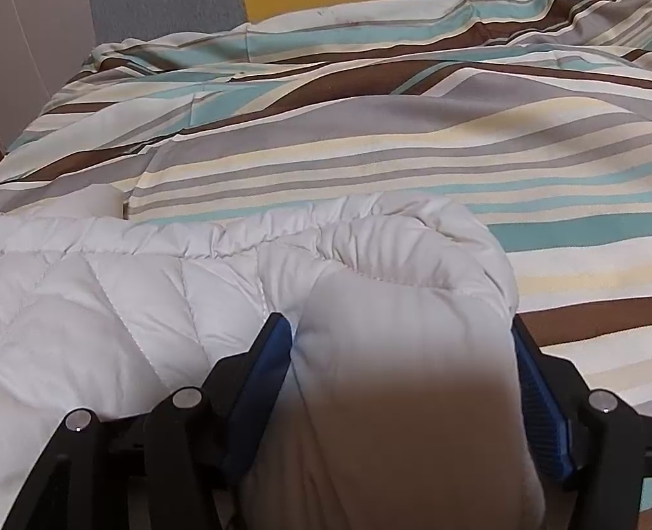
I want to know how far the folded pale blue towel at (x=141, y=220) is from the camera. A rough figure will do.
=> No folded pale blue towel in view.
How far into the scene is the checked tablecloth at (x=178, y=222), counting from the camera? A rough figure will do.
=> No checked tablecloth visible.
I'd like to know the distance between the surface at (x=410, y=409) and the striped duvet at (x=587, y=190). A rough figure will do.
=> Around 7 inches.
